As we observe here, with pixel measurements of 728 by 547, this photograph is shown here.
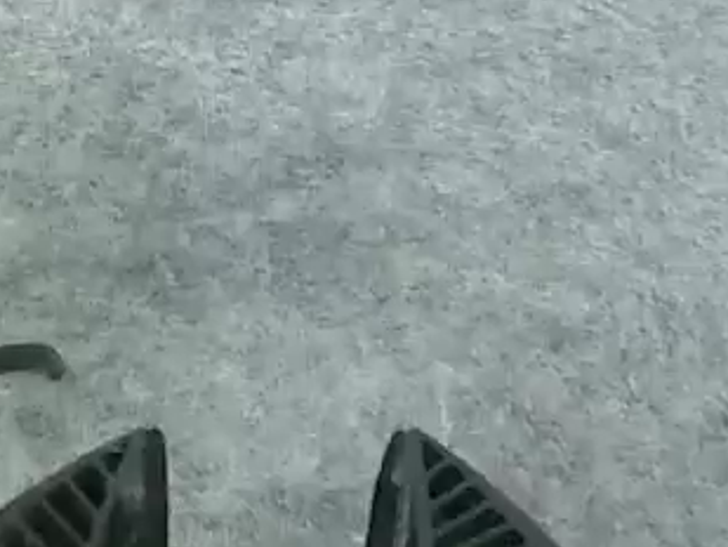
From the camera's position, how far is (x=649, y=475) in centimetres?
23.3

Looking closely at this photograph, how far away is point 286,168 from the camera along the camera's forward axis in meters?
0.259

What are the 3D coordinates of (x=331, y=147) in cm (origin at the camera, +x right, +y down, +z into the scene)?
(-0.8, -3.1, 26.5)

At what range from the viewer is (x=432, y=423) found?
0.753 ft

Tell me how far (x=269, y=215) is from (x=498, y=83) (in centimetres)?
7.6

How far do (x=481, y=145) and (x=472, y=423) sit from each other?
7.8 centimetres

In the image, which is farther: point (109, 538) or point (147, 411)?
point (147, 411)

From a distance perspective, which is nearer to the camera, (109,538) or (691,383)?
(109,538)

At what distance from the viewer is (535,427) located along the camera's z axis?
23.4 centimetres

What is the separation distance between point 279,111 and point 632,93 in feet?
0.313

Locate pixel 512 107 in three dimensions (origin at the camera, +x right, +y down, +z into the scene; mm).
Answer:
(38, -43, 283)

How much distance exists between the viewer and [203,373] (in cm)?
22.6

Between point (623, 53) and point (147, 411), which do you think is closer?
point (147, 411)

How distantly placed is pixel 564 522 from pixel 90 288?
11.2 centimetres

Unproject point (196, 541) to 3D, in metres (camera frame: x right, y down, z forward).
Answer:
(-0.033, 0.053, 0.206)

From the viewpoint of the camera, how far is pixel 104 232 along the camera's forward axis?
240 millimetres

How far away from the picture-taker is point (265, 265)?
0.799 feet

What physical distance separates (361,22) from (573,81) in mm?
58

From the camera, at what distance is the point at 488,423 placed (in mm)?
232

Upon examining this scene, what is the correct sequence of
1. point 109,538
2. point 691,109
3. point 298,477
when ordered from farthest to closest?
point 691,109 → point 298,477 → point 109,538

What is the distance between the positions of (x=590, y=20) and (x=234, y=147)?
0.111 meters

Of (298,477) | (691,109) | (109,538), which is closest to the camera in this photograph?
(109,538)

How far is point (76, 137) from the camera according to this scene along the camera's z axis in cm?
25.3
